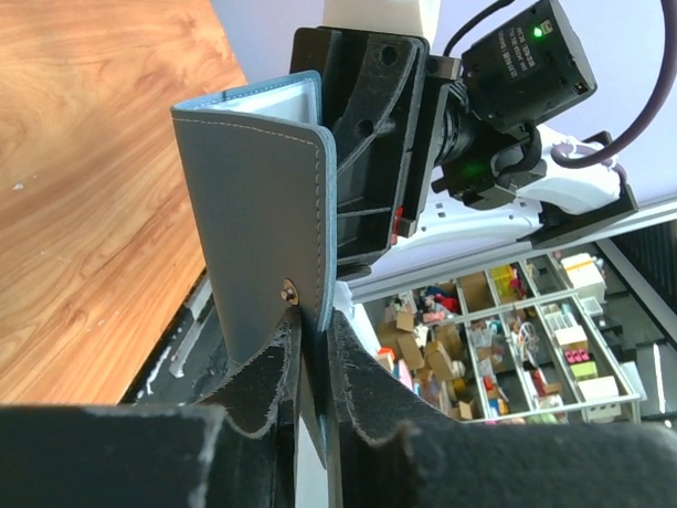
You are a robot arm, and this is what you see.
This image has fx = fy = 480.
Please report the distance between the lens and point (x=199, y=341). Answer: Estimated at 39.5 cm.
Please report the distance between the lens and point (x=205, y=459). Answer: Estimated at 3.1 cm.
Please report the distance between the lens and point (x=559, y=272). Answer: Estimated at 499.7 cm.
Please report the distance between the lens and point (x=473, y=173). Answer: Estimated at 33.6 cm.
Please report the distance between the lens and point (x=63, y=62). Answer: Estimated at 33.4 cm.
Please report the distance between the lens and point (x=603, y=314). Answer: Estimated at 472.2 cm.
